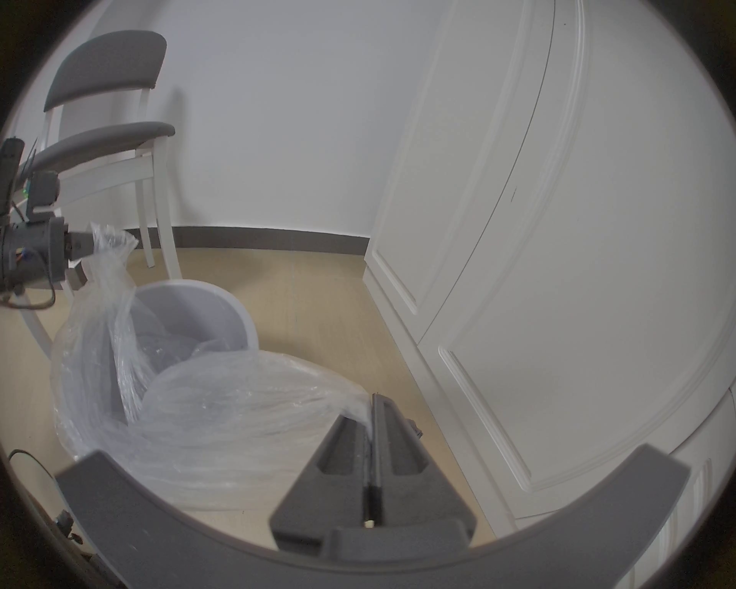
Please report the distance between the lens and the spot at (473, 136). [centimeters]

26.8 cm

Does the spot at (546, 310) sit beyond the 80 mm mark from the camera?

yes

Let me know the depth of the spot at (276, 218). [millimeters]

704 mm

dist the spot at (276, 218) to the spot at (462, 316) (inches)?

28.7 in

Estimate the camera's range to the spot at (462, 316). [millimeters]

323 mm

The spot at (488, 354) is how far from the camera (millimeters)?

272 mm

